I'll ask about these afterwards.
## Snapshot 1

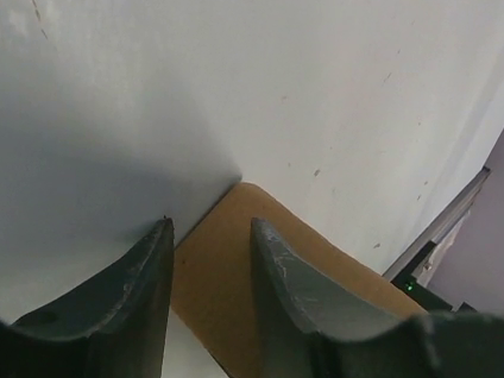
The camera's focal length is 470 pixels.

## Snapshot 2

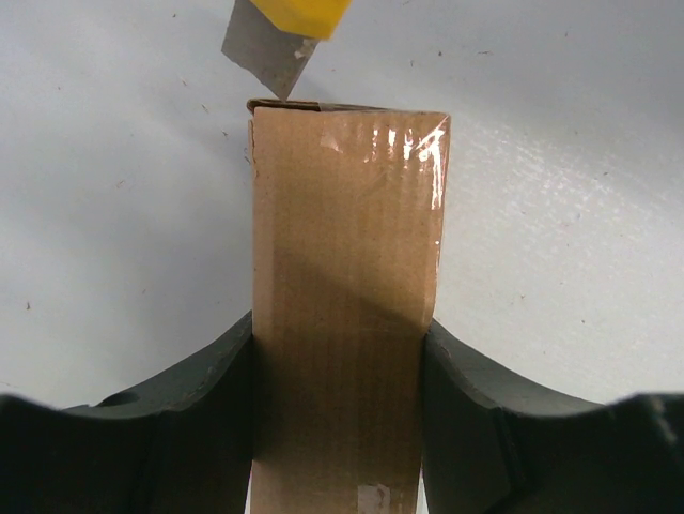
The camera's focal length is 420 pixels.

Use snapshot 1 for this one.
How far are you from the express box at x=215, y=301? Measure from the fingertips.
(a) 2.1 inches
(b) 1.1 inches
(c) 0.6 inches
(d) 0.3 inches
b
